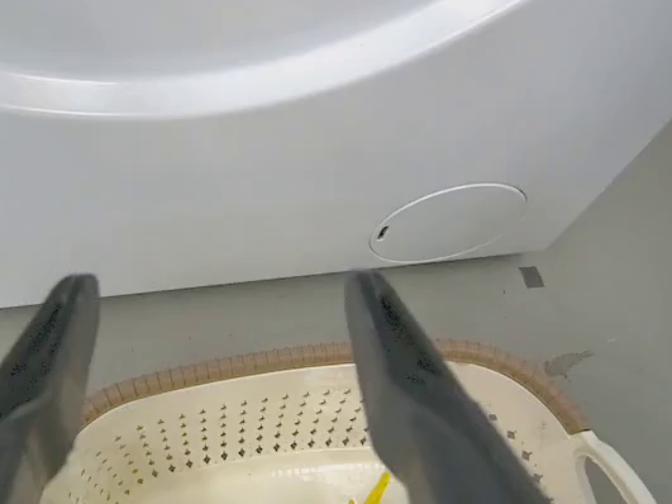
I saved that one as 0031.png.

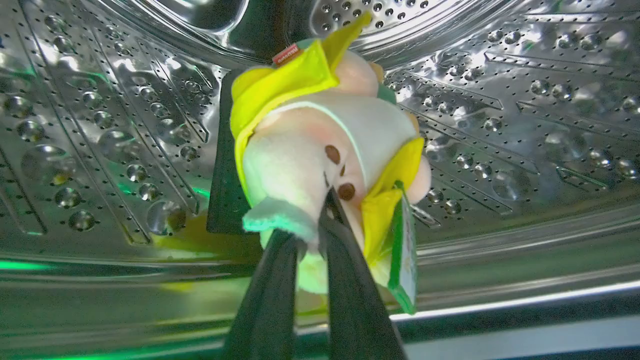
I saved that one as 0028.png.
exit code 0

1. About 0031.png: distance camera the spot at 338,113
roughly 33.6cm
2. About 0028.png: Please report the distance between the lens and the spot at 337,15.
roughly 29.1cm
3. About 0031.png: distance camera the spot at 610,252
roughly 60.7cm
